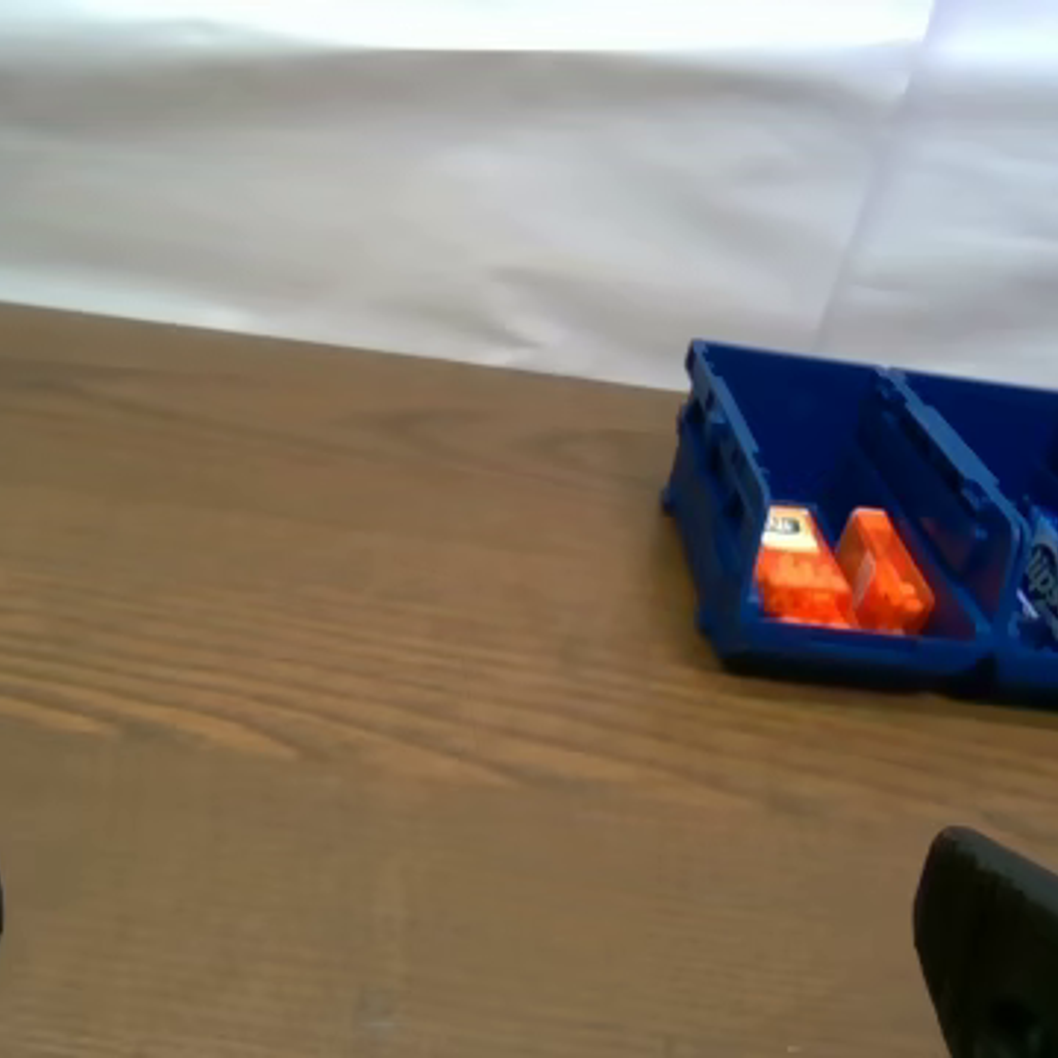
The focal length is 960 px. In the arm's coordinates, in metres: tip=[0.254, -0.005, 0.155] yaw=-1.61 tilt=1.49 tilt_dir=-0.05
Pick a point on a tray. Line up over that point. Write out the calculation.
Tray: pixel (988, 653)
Spot straight below the gripper: below the image
Error right in the image ≈ 0.209 m
Error up in the image ≈ 0.225 m
Image right, in the arm's axes = (cos(yaw), sin(yaw)) = (cos(-1.61), sin(-1.61)) = (-0.039, -0.999)
Image up, in the arm's axes = (-sin(yaw), cos(yaw)) = (0.999, -0.039)
Move = error right · image right + error up · image up = 0.209 · (-0.039, -0.999) + 0.225 · (0.999, -0.039) = (0.217, -0.218) m
Target = tip + move = (0.254, -0.005) + (0.217, -0.218) = (0.471, -0.223) m
Length of the move = √(0.217² + (-0.218)²) = 0.308 m
Lined up already (within 0.02 m)? 0.308 ≥ 0.02, so no
